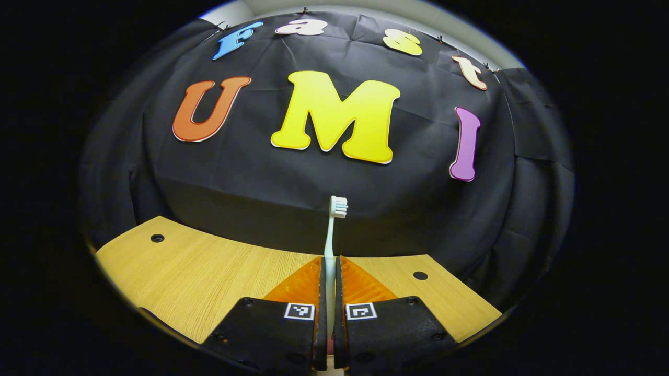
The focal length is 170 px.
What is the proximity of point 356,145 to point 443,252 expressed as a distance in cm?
73.7

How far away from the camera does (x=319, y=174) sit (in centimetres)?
51.2

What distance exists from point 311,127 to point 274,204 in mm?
299

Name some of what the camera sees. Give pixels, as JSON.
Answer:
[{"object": "desktop", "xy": [209, 271]}]

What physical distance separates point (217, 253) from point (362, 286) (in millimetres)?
496

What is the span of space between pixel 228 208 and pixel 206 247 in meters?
0.172

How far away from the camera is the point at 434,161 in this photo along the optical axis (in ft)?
1.763

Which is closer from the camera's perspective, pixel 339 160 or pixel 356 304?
pixel 356 304

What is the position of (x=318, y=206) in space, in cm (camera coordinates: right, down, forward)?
(-4.8, 6.0, 52.6)

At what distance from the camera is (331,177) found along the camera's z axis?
520mm

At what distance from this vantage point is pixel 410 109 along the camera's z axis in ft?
1.688

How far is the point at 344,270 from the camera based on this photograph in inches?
4.42

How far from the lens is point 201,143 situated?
424 millimetres

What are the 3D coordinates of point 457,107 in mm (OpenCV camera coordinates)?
(519, -392, 469)

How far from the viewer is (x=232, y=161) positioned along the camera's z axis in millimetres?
458

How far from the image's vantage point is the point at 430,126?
0.519 meters

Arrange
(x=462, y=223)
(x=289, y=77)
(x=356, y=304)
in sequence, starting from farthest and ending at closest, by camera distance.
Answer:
(x=462, y=223), (x=289, y=77), (x=356, y=304)
